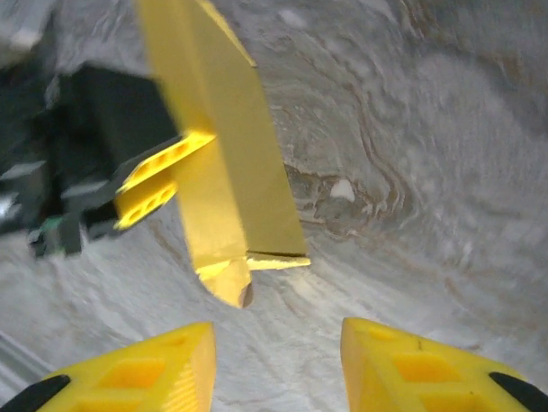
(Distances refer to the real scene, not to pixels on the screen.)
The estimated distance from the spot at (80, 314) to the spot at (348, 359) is 44.5 centimetres.
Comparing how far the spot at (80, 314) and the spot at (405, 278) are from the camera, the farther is the spot at (80, 314).
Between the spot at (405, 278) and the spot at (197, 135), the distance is 19.3 centimetres.
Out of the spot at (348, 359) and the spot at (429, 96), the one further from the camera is the spot at (429, 96).
